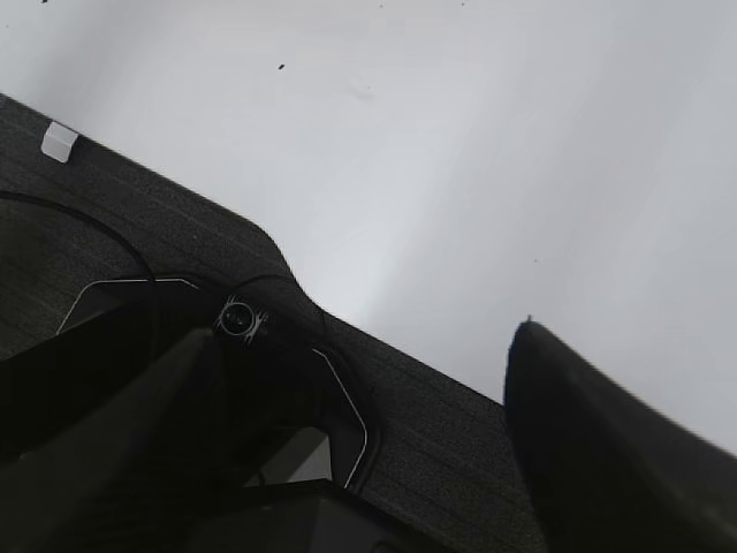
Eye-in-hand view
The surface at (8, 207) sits 43.5 in from the camera.
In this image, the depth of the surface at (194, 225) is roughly 41.8 in.
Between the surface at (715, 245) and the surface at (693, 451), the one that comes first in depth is the surface at (693, 451).
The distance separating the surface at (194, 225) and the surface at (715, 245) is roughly 35.8 in.
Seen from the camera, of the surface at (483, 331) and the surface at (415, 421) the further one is the surface at (415, 421).
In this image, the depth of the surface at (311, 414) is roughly 37.5 in.
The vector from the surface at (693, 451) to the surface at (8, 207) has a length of 50.3 in.
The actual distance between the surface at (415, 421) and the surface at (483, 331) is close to 29.1 in.
